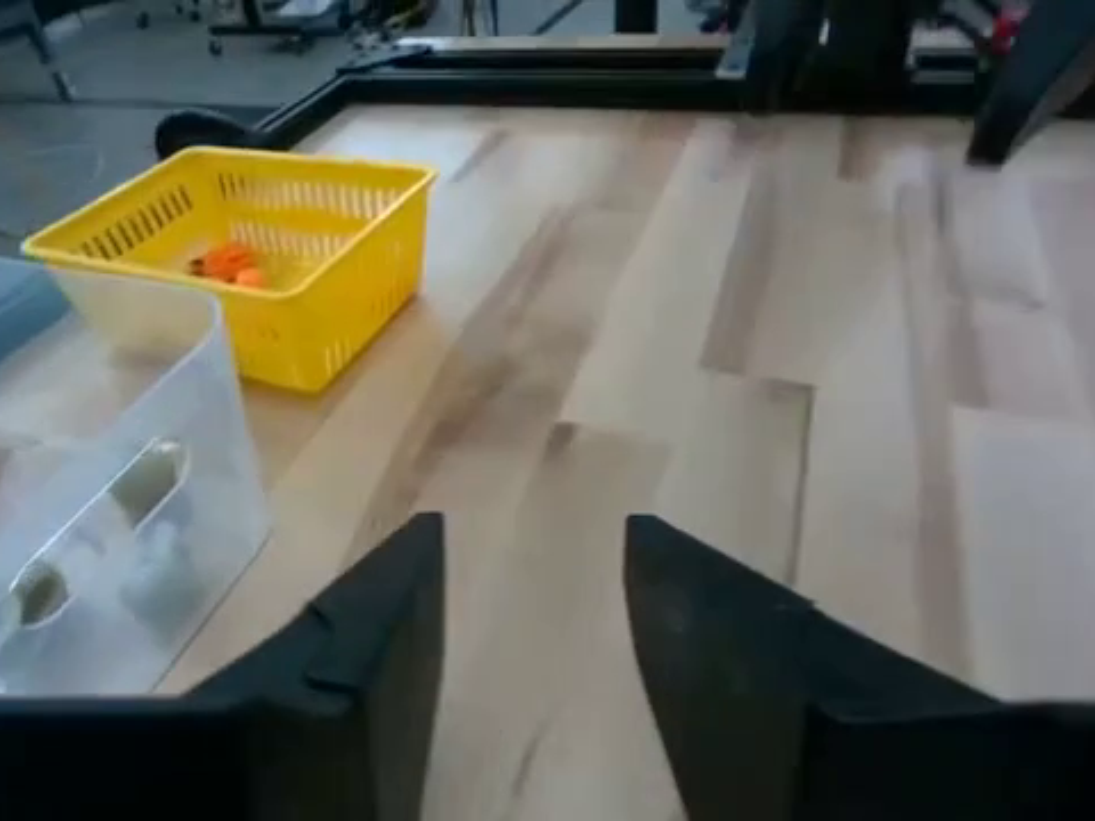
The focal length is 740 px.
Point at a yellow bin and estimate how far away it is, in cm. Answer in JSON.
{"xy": [329, 215], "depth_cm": 36.2}
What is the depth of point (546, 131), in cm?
49.7
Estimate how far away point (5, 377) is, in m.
0.34
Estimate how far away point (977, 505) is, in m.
0.23
